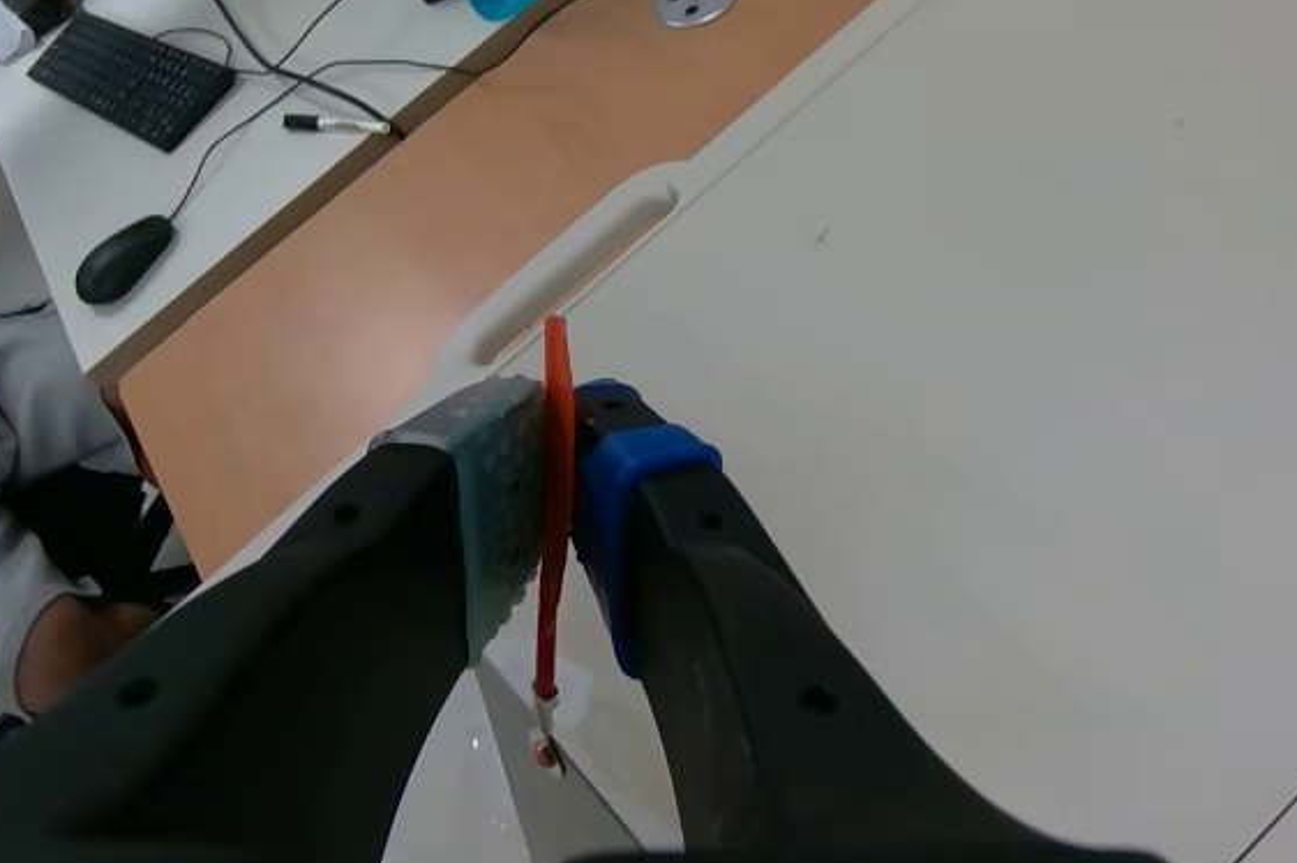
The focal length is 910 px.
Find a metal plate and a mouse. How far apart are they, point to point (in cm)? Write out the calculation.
Metal plate: at (688, 1), depth ≈ 78.2 cm
Mouse: at (118, 261), depth ≈ 83.1 cm
Difference across the image ≈ 57.0 cm
Depth difference = 83.1 − 78.2 = 4.9 cm
Distance = √(difference across the image² + depth difference²) = √(57.0² + 4.9²) = 57.2 cm
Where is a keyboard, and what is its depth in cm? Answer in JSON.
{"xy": [155, 88], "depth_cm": 100.1}
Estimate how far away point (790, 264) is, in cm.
32.2
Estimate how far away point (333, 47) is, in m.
0.933
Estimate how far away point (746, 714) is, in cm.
6.4
